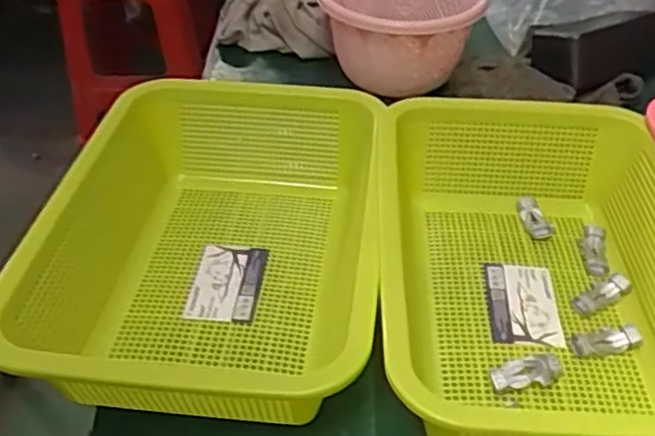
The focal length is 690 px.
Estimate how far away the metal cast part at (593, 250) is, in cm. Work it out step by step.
Edges: (590, 224), (596, 276)
Real size ≈ 3.7 cm
Size in pixels = √((596 − 590)² + (276 − 224)²) = 52 px
Depth = focal length × real size / size in pixels = 690 × 3.7 / 52 = 49.1 cm
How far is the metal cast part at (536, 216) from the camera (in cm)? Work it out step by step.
Edges: (519, 198), (547, 239)
Real size ≈ 3.6 cm
Size in pixels = √((547 − 519)² + (239 − 198)²) = 50 px
Depth = focal length × real size / size in pixels = 690 × 3.6 / 50 = 49.7 cm
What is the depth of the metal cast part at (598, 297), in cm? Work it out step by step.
Edges: (575, 310), (627, 279)
Real size ≈ 4.0 cm
Size in pixels = √((627 − 575)² + (310 − 279)²) = 61 px
Depth = focal length × real size / size in pixels = 690 × 4.0 / 61 = 45.2 cm
